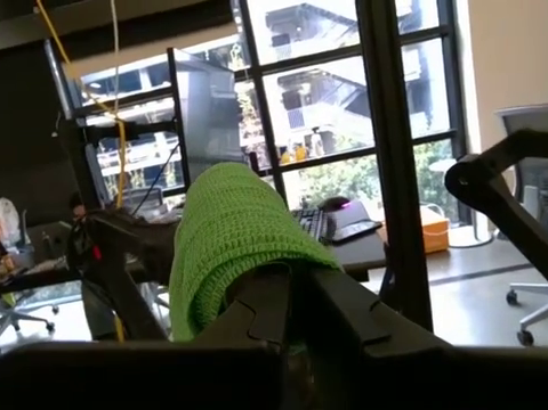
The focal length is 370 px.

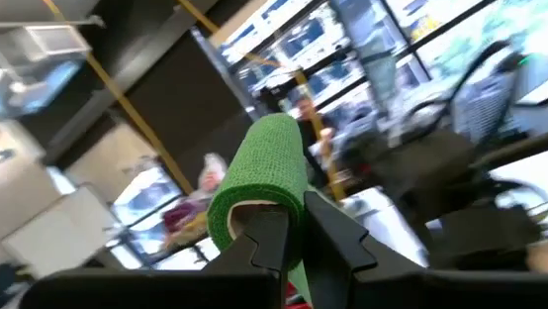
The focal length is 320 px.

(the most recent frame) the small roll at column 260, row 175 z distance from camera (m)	0.10
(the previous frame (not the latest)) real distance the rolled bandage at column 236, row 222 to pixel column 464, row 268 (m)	2.90
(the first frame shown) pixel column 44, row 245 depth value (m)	2.01
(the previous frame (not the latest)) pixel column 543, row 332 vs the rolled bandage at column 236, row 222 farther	pixel column 543, row 332
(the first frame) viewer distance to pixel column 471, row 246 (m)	2.99
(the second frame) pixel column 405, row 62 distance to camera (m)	3.07
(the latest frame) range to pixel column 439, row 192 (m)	0.31
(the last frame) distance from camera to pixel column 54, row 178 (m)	4.37
